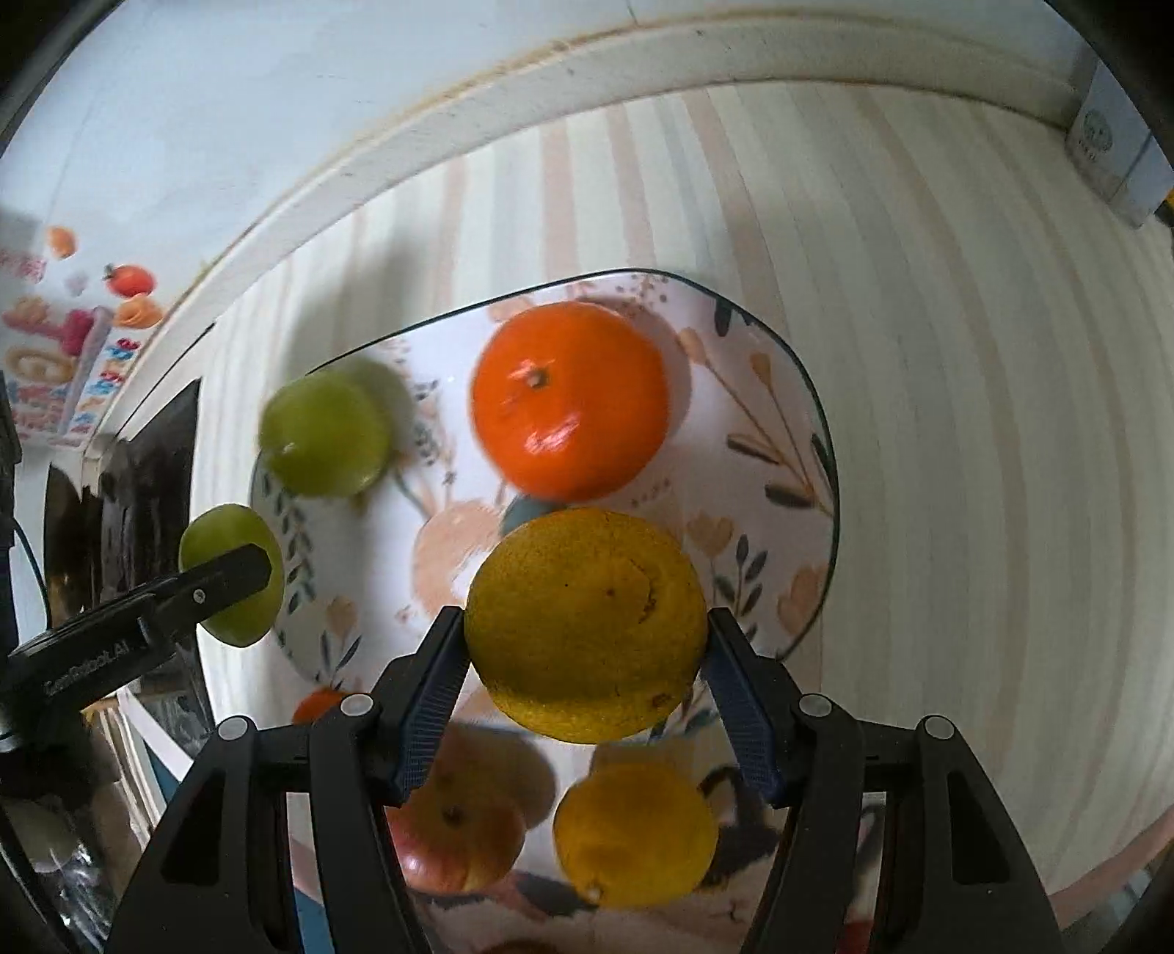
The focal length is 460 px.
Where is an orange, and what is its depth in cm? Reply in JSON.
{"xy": [569, 385], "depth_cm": 11.7}
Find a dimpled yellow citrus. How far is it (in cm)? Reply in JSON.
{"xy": [585, 614], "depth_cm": 9.2}
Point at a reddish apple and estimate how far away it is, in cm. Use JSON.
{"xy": [458, 836], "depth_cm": 12.8}
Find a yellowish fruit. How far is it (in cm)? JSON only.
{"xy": [633, 829], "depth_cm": 11.0}
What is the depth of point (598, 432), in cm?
11.8
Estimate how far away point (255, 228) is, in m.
0.23
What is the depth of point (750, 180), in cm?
15.5
